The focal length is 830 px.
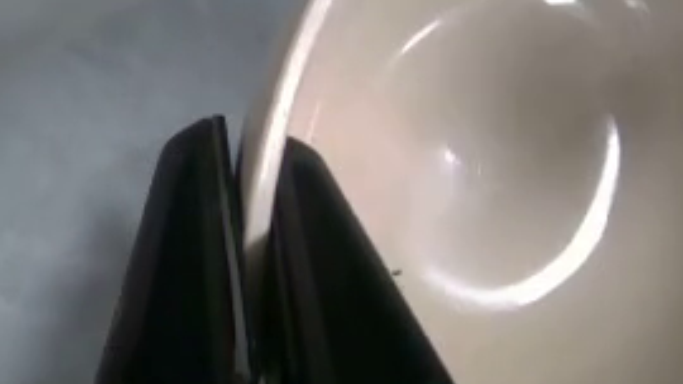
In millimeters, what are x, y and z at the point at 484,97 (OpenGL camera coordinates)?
(27, 18, -170)

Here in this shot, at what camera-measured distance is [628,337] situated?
0.584 ft

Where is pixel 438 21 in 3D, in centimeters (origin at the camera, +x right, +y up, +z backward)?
(1.7, 3.2, -16.1)

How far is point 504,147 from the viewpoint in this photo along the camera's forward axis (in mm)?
174

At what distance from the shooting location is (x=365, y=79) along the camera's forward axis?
15.5 centimetres

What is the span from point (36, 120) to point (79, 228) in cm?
9.9

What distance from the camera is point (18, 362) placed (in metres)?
0.66

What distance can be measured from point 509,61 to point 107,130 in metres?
0.56

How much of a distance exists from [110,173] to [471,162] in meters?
0.55

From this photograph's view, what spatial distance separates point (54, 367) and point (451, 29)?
596 millimetres

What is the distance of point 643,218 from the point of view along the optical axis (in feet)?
0.60

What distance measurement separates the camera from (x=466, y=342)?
170mm

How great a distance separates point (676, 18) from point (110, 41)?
0.57 meters

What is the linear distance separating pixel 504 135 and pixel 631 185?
0.098 ft

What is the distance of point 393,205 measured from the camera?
164 millimetres

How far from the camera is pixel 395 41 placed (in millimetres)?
157

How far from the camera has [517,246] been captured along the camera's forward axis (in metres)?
0.18

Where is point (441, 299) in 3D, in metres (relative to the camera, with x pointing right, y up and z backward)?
(0.019, -0.021, -0.169)
